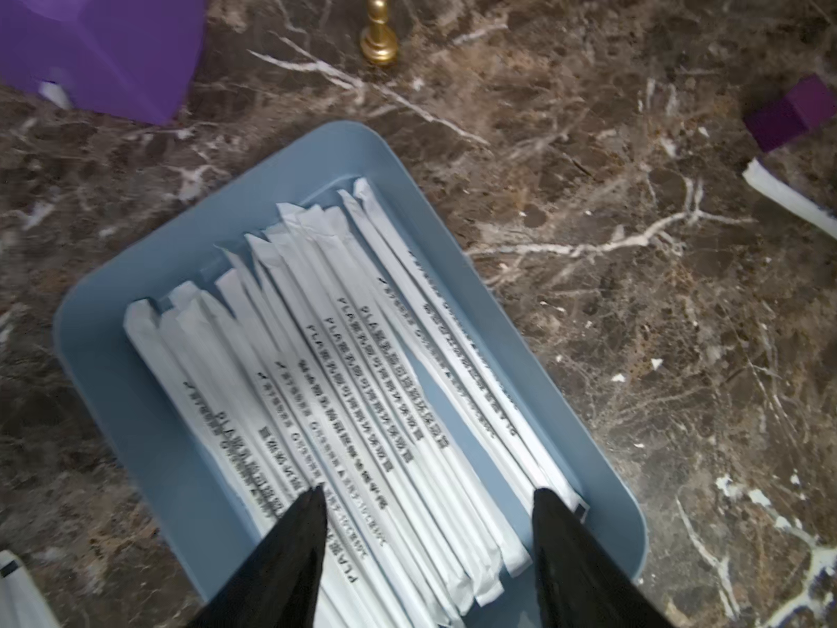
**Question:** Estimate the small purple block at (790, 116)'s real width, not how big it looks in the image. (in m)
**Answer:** 0.026 m

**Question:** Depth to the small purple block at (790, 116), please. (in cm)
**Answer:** 23.2 cm

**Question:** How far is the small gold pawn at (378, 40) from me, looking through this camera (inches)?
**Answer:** 9.1 in

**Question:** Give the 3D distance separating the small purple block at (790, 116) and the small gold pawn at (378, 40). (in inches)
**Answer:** 10.9 in

